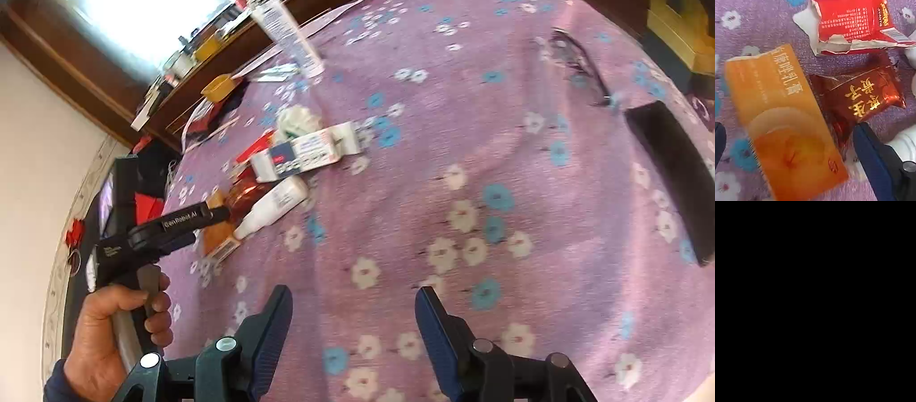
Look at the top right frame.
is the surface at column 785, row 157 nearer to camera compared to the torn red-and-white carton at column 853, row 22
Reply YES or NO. YES
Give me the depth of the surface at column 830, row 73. The surface at column 830, row 73 sits about 16.2 centimeters away.
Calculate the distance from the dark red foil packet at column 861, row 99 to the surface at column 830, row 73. They're about 4.3 centimeters apart.
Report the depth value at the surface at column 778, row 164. Depth: 11.4 centimeters.
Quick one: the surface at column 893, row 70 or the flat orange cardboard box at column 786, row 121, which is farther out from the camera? The surface at column 893, row 70 is the farther one.
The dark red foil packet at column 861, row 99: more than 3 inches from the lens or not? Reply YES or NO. YES
